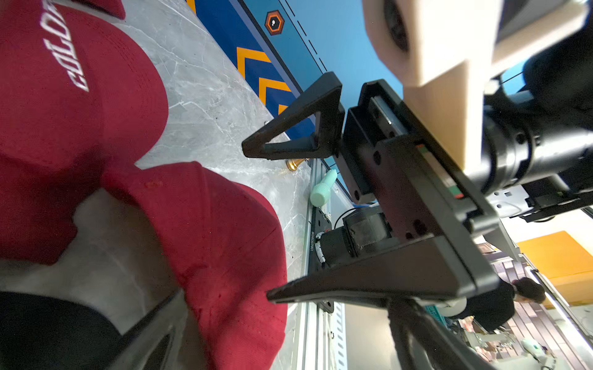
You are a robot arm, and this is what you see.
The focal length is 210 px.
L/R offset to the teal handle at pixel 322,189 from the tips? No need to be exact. 3 inches to the right.
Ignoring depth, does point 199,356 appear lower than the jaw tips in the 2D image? Yes.
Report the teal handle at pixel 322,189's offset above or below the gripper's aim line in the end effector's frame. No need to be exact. 6 inches down.
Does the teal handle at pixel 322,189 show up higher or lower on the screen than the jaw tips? Higher.
